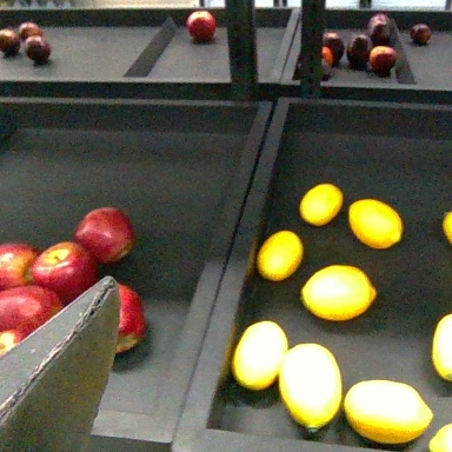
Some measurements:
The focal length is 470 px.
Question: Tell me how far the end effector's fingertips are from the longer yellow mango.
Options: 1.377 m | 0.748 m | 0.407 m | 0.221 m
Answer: 0.407 m

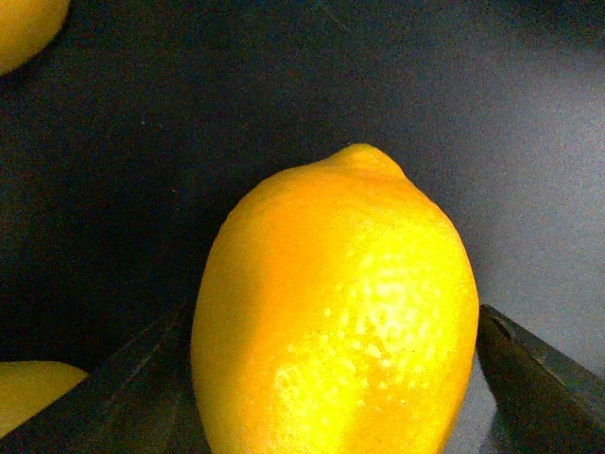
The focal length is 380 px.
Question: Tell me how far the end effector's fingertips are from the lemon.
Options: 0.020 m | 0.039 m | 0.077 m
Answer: 0.039 m

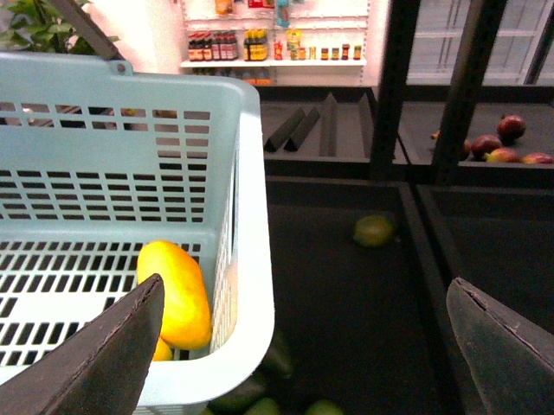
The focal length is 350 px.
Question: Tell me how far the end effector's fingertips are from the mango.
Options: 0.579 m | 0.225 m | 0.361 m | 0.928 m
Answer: 0.225 m

